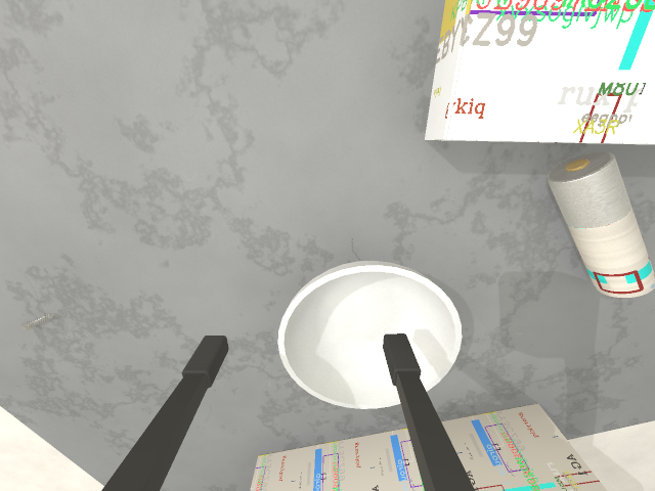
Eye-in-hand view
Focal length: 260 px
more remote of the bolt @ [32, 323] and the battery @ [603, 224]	the bolt
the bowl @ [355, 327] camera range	150 mm
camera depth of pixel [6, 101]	112 mm
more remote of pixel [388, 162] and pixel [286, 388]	pixel [286, 388]
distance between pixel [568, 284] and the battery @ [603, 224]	48 mm
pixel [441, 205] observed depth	126 mm
